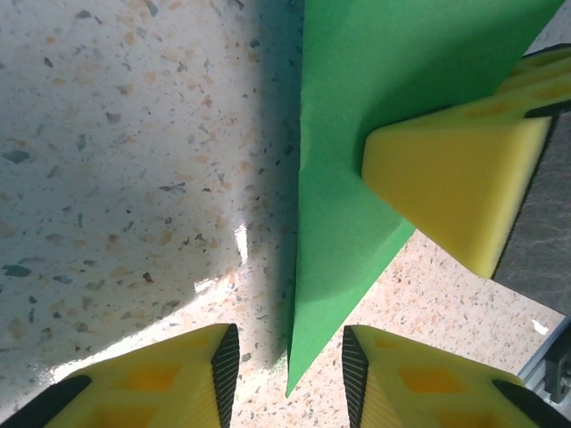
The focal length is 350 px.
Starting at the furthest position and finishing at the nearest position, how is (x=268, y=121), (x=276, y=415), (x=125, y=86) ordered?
(x=276, y=415) → (x=268, y=121) → (x=125, y=86)

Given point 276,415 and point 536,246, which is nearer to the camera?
point 536,246

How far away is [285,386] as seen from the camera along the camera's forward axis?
0.446ft

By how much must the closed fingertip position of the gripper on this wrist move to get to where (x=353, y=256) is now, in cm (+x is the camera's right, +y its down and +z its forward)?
(2.2, -2.0, 2.6)

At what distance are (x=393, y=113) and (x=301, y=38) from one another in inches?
1.41

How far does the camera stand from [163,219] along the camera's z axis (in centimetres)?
9.4

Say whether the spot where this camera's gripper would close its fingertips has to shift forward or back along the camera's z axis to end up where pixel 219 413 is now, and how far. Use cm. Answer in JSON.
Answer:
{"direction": "back", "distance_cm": 1.9}

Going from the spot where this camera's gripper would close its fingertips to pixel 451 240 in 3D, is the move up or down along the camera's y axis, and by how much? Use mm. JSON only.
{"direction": "up", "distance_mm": 28}

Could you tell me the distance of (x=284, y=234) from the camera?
0.117 m

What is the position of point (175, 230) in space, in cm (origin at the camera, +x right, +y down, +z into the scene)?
(-3.1, 0.5, 9.7)

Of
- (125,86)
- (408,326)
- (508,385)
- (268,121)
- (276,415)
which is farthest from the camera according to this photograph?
(408,326)

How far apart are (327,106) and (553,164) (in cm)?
5.3

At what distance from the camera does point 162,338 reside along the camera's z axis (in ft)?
0.338

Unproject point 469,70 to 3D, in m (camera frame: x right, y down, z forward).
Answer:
(0.046, -0.035, 0.085)

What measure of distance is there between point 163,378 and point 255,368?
64 millimetres

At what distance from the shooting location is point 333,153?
0.328 feet

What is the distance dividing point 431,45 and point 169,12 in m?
0.063

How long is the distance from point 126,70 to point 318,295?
0.091 m

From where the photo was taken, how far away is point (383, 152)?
0.088 m

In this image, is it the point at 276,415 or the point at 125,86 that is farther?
the point at 276,415

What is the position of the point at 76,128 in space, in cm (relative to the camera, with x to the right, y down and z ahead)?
(-4.8, -1.9, 7.9)

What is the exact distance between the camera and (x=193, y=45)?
87 mm

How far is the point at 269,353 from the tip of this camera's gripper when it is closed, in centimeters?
3.9

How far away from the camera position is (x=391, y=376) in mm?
65

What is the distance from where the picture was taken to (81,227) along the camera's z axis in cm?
8.4

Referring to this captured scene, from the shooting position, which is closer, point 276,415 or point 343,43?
point 343,43

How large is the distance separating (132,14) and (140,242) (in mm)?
55
